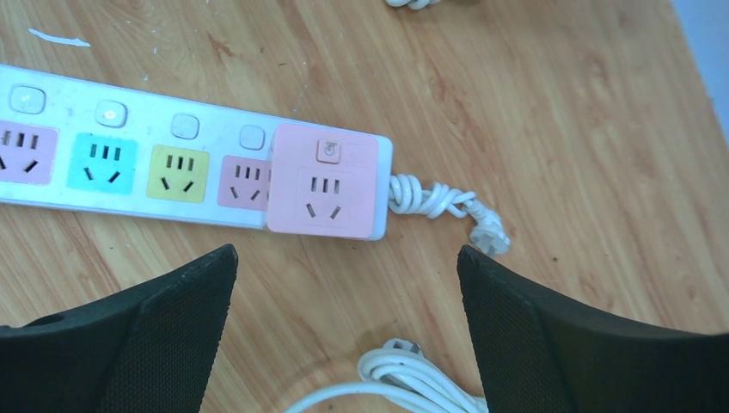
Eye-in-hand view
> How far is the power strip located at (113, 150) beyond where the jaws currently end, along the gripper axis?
The power strip located at (113, 150) is 87 mm ahead.
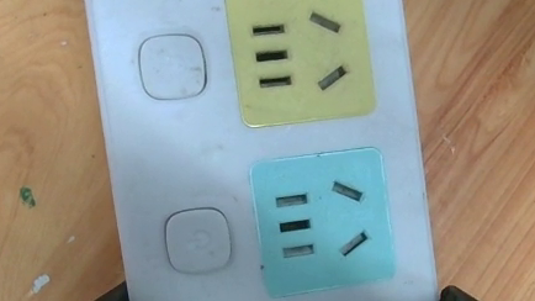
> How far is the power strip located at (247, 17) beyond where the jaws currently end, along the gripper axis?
The power strip located at (247, 17) is 37 mm ahead.
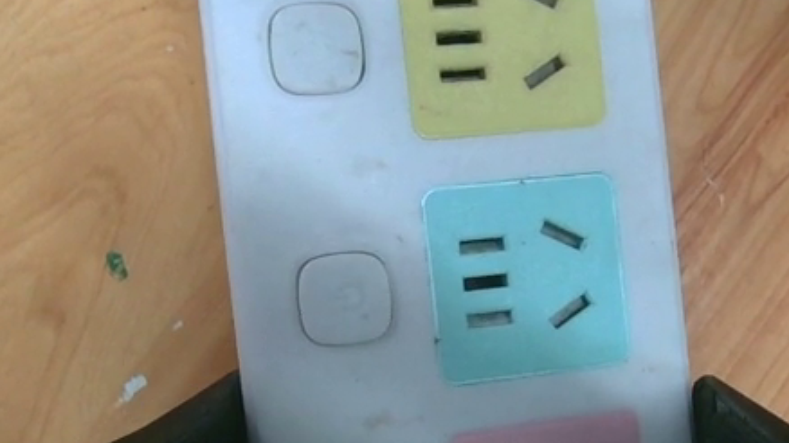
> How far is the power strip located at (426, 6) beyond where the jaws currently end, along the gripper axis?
The power strip located at (426, 6) is 35 mm ahead.
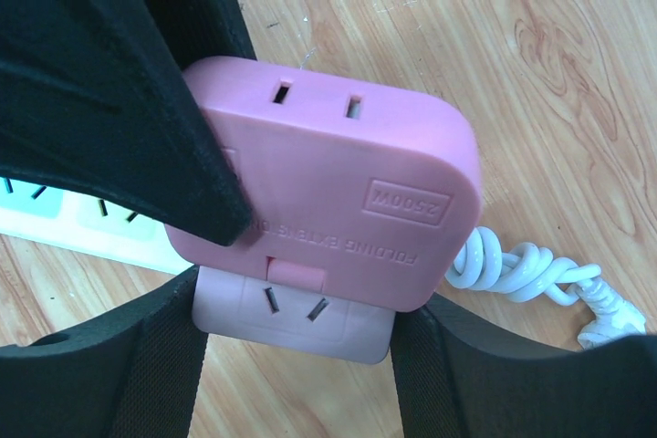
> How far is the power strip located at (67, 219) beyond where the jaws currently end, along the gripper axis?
The power strip located at (67, 219) is 25 mm ahead.
